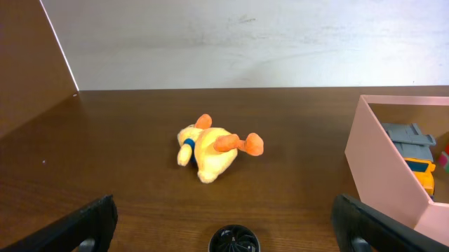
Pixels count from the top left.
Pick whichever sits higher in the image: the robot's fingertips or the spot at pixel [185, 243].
The robot's fingertips.
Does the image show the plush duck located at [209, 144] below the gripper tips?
No.
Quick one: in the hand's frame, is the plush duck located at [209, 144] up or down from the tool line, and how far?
Down 9.1 centimetres.
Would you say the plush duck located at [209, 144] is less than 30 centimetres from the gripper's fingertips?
Yes.
